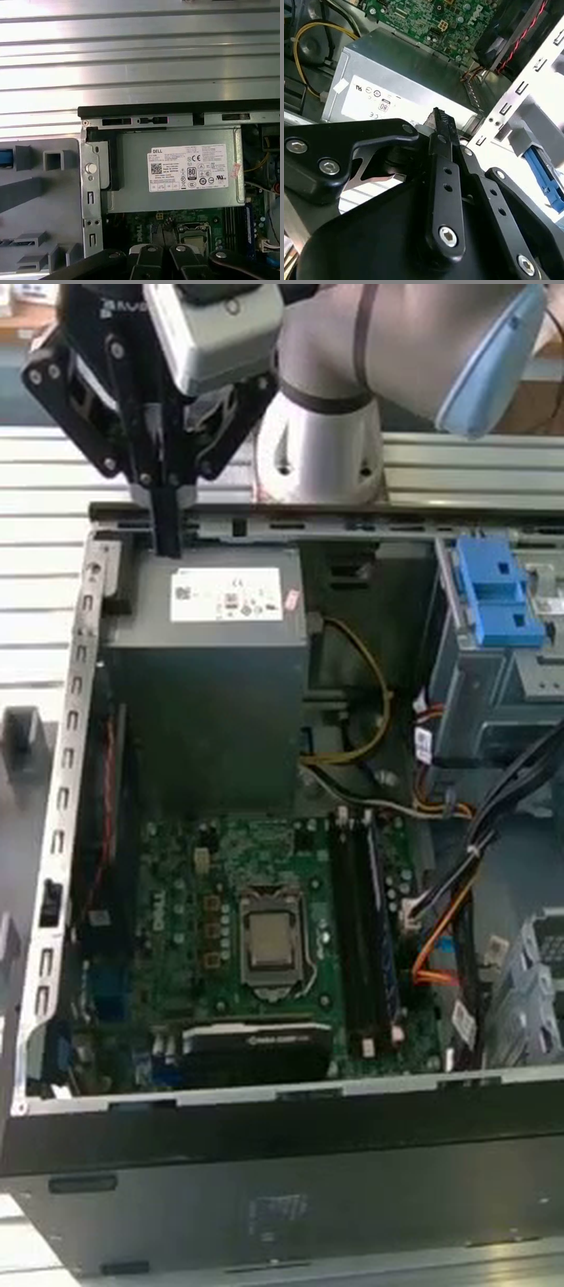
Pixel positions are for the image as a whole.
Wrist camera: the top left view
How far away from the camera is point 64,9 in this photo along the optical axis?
390mm

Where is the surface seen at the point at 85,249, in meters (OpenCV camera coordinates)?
(-0.049, 0.098, 0.204)

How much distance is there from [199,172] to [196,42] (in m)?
0.258

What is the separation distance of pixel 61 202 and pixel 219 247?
258mm

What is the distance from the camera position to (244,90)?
1.250 feet

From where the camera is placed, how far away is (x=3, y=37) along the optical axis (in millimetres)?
391

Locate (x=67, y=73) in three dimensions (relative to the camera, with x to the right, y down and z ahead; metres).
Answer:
(-0.119, -0.110, 0.387)

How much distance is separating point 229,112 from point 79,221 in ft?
0.942

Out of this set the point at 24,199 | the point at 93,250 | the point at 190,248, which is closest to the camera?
the point at 190,248

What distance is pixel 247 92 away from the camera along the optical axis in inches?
14.99

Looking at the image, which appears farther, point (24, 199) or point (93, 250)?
point (24, 199)

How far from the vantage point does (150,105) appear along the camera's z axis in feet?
0.693

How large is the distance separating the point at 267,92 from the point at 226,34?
0.396ft

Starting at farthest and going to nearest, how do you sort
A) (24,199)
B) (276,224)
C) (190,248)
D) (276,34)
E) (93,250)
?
(276,34) > (276,224) > (24,199) > (93,250) > (190,248)

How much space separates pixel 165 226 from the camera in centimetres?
35.5

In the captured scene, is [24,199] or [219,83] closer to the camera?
[24,199]

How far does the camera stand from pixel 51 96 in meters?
0.386

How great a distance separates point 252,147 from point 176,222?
171mm

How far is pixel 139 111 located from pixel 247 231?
0.862 ft

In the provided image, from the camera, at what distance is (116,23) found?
15.28 inches

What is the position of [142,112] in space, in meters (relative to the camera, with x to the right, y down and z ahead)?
(0.003, -0.025, 0.212)

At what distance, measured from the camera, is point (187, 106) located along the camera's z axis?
0.692 ft

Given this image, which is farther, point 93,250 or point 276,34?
point 276,34
